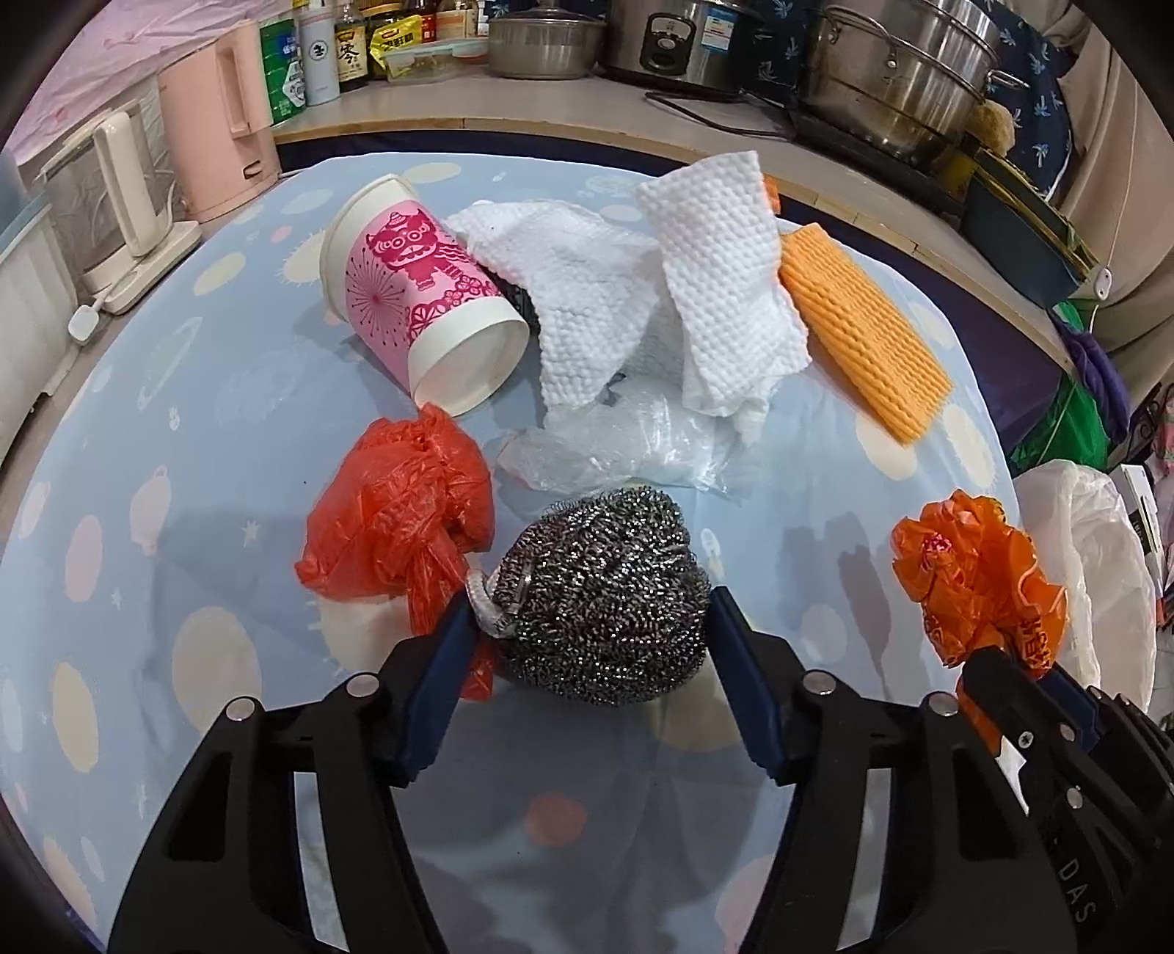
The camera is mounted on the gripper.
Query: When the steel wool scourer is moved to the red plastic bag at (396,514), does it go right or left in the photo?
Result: Left
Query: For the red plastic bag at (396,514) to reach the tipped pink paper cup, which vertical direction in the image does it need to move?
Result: Up
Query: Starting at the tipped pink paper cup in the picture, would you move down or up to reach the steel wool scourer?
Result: Down
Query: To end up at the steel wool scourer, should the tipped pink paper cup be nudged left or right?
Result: Right
